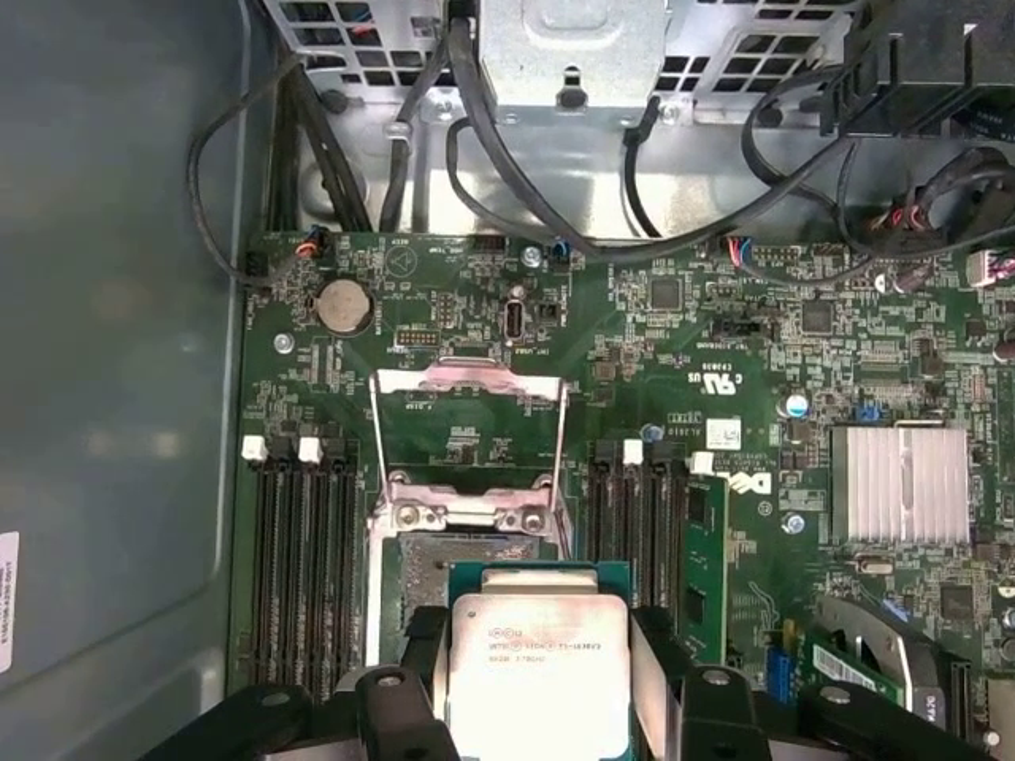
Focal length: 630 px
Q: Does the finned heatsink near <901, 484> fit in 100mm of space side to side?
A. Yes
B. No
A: A.
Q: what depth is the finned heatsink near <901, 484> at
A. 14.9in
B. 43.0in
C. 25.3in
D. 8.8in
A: D.
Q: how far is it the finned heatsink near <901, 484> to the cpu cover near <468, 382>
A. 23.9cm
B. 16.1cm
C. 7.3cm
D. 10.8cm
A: B.
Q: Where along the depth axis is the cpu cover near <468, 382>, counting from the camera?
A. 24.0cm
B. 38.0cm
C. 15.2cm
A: A.
